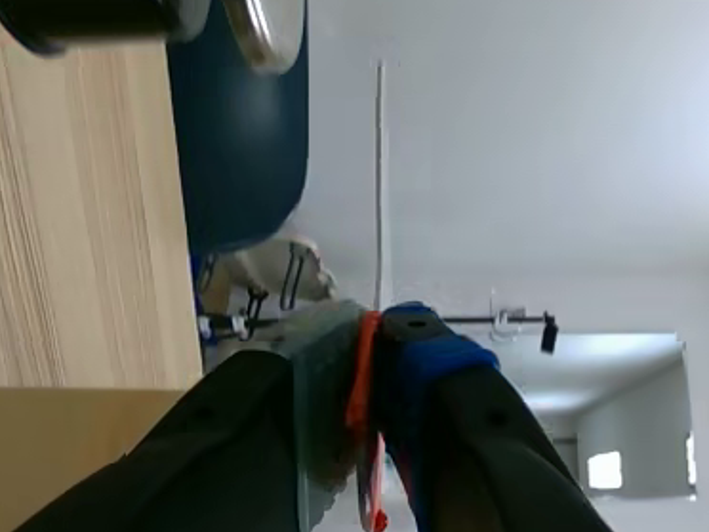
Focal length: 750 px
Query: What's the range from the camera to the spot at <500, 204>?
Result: About 2162 mm.
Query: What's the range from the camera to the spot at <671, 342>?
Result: About 2553 mm.
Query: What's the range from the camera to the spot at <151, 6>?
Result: About 114 mm.
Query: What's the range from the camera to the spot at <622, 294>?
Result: About 2619 mm.
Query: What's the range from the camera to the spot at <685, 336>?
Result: About 2535 mm.
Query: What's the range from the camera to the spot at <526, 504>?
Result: About 72 mm.
